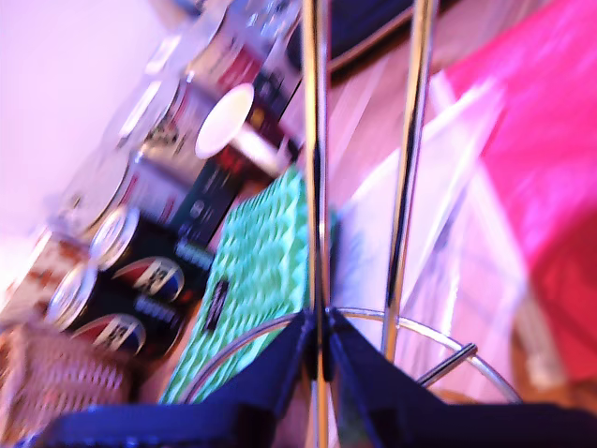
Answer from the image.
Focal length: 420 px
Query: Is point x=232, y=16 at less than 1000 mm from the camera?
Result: yes
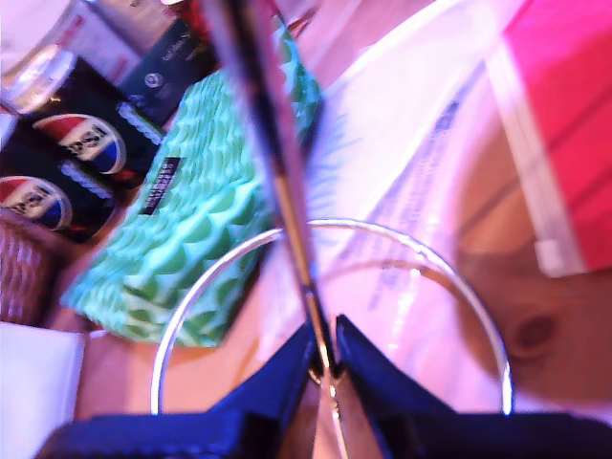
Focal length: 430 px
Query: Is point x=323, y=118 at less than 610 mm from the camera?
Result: yes
